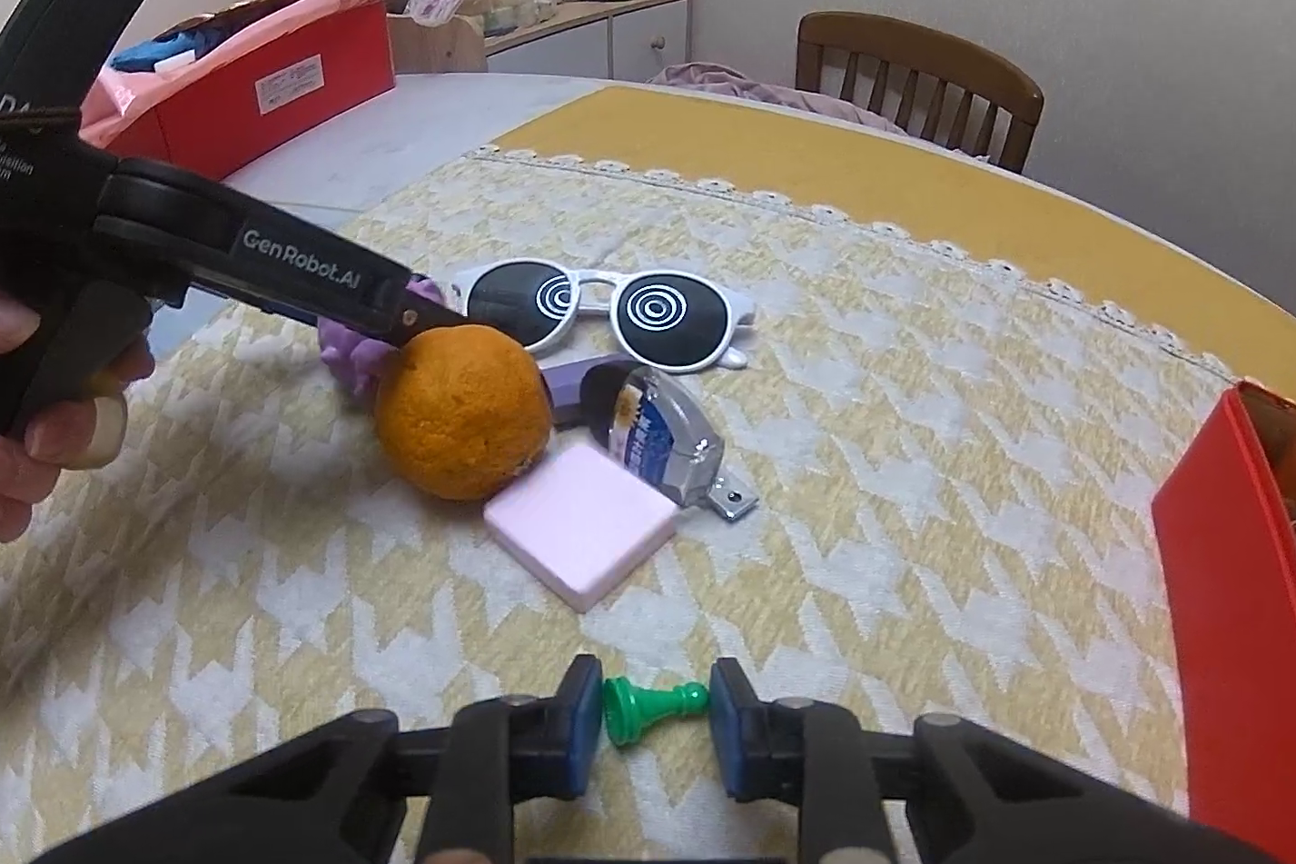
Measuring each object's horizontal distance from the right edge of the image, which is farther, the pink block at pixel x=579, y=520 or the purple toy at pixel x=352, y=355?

the purple toy

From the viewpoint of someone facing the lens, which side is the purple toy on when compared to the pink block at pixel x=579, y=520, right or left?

right

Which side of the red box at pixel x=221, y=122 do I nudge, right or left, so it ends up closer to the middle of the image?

left

